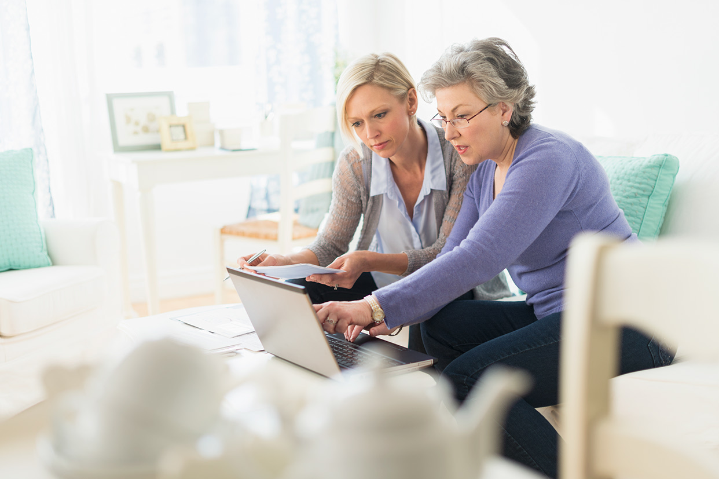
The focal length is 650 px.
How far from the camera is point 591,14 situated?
7.84ft

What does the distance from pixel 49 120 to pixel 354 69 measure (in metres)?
2.08

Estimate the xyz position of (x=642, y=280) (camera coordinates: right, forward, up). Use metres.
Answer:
(0.26, 0.61, -0.04)

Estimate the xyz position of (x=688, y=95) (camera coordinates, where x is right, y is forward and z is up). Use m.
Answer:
(1.03, 2.06, 0.45)

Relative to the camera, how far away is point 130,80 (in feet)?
11.4

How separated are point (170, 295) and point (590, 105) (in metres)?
2.43

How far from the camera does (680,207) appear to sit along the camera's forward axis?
1.64 m

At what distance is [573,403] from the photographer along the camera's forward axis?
0.64 metres

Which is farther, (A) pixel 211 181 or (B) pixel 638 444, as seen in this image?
(A) pixel 211 181

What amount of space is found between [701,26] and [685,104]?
0.23 metres

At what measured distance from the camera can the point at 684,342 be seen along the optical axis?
595 millimetres

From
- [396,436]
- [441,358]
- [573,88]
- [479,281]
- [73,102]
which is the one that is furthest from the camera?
[73,102]

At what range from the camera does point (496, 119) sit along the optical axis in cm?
148

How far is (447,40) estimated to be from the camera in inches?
130

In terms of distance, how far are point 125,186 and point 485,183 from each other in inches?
97.5

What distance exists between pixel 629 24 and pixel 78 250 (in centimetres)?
215

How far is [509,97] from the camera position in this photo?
1466 mm

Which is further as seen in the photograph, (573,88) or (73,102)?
(73,102)

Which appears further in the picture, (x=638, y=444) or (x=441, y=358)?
(x=441, y=358)

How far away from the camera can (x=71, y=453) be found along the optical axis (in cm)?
49

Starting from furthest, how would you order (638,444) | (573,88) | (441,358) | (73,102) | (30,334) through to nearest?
1. (73,102)
2. (573,88)
3. (30,334)
4. (441,358)
5. (638,444)

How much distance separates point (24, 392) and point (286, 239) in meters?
1.16

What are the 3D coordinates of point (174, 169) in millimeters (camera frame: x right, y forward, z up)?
(-819, 2890, 310)
